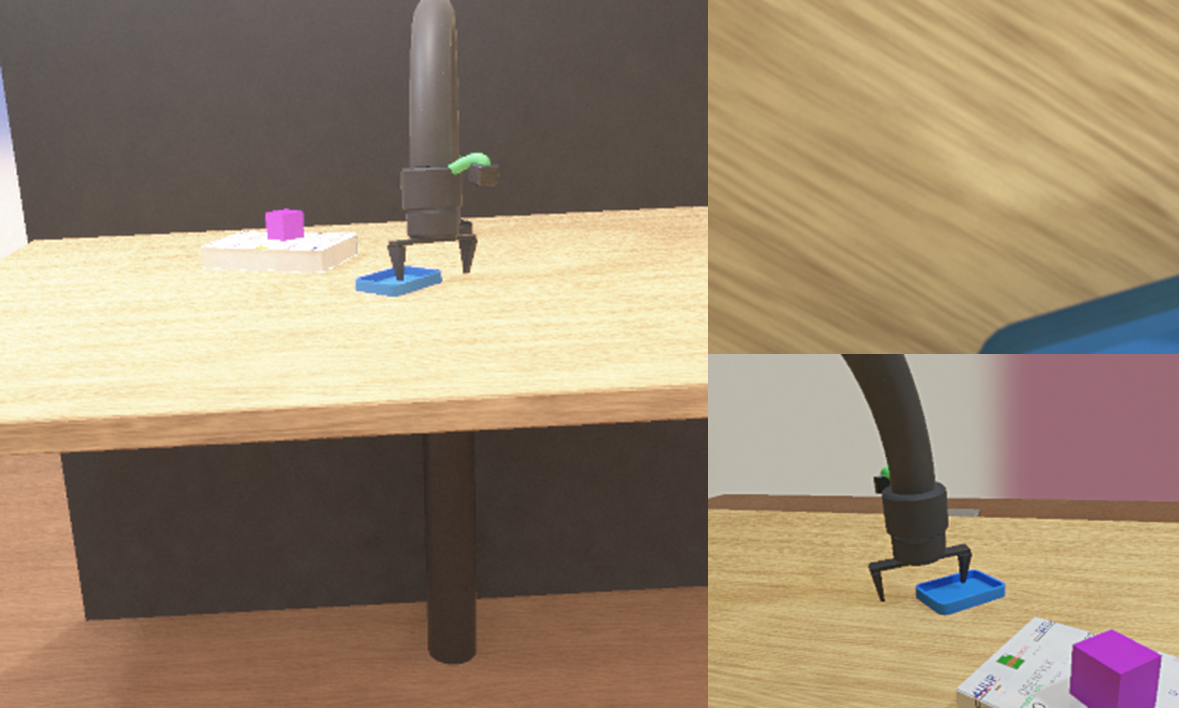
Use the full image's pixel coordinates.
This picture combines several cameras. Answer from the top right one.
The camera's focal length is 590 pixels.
> Please report the distance between the lens and pixel (1104, 264). In centimetres, please. Use a full sentence.
The estimated depth of pixel (1104, 264) from the camera is 13 cm.
> Please compute the straight-line distance between pixel (984, 218) and pixel (872, 9). In centimetres, please. Use a full sentence.
A string stretched from pixel (984, 218) to pixel (872, 9) would measure 5 cm.
> What is the depth value of pixel (872, 9)? In centimetres, please. Use a full sentence.
Pixel (872, 9) has a depth from the camera of 12 cm.
> What depth would a depth sensor at the camera report for pixel (1056, 186)? In centimetres, please. Use a full sentence.
The depth of pixel (1056, 186) is 13 cm.
